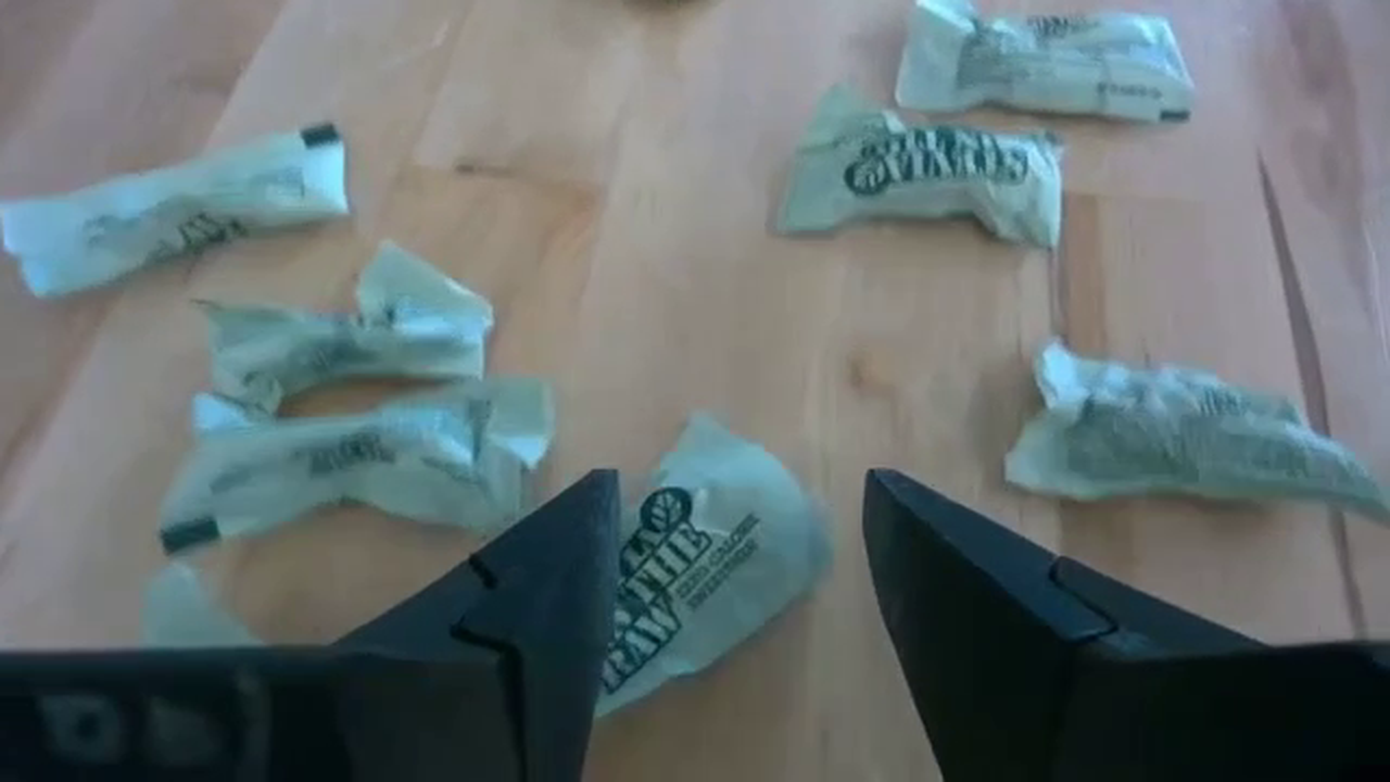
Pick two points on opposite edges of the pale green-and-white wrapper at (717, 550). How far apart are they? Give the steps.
Physical size: about 4.6 cm
Edge pixels: (608, 712), (778, 463)
Size in pixels = sqrt((778 - 608)^2 + (712 - 463)^2) = 301 px
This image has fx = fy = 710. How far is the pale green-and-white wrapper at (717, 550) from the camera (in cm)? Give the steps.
Distance from the camera = focal length * physical size / size in pixels = 710 * 4.6 / 301 = 10.9 cm
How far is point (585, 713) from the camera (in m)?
0.086
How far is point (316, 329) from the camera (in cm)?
11.8
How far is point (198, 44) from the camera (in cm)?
16.3
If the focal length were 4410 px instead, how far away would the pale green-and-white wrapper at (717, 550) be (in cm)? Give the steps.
Distance from the camera = focal length * physical size / size in pixels = 4410 * 4.6 / 301 = 67.4 cm
